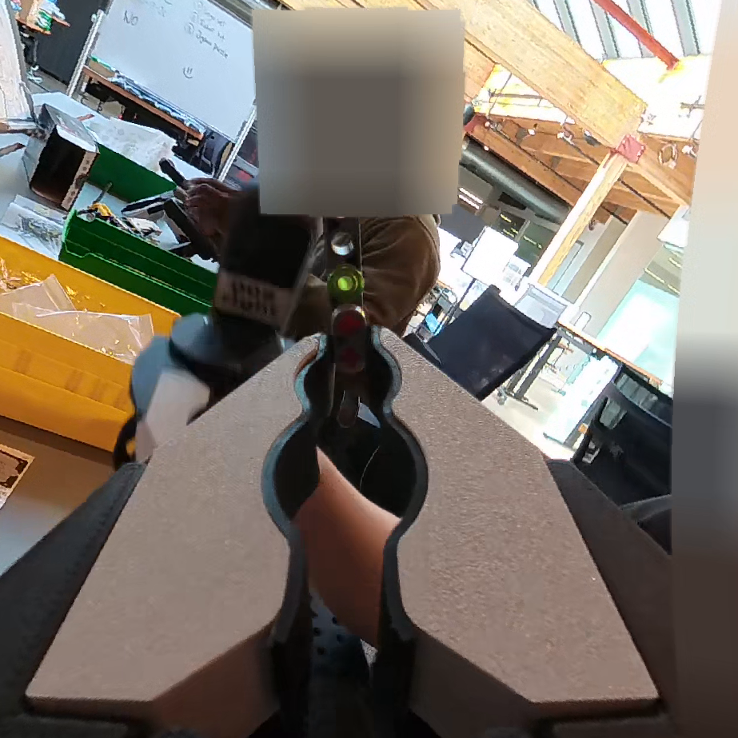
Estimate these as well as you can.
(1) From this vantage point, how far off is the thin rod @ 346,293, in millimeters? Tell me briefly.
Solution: Roughly 137 millimetres.
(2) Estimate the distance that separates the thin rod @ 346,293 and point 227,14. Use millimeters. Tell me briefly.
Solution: 4124 millimetres or so.
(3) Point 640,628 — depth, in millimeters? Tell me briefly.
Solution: Depth: 70 millimetres.
